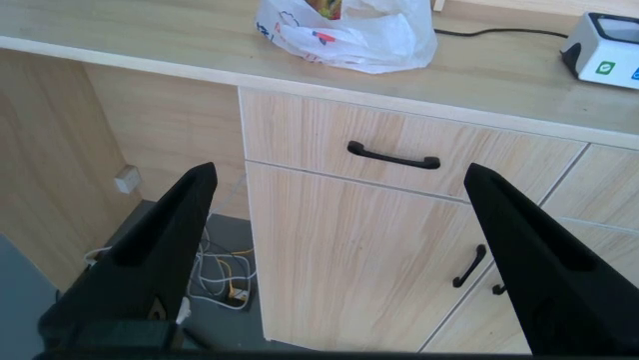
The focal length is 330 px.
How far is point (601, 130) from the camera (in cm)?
39.0
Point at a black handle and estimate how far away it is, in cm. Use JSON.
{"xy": [457, 281], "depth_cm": 62.0}
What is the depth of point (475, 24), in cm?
63.9
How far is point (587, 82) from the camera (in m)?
0.483
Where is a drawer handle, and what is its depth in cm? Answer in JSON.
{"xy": [431, 164], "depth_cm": 45.0}
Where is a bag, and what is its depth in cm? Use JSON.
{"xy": [380, 40], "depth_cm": 37.7}
